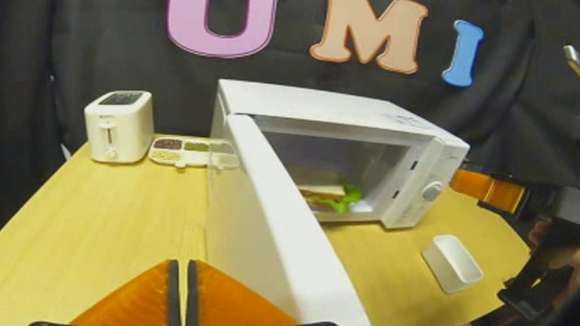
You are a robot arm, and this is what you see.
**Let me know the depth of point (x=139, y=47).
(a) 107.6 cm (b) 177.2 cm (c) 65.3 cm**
(c)

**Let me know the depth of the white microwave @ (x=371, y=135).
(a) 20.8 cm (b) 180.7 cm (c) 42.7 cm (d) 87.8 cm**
(c)

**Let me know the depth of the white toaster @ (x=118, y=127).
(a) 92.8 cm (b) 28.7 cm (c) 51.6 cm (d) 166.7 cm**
(c)

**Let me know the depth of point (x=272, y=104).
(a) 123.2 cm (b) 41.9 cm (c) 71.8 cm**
(b)

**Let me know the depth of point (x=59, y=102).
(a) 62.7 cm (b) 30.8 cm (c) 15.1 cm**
(a)

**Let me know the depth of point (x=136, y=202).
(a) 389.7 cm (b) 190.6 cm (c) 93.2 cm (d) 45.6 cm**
(d)

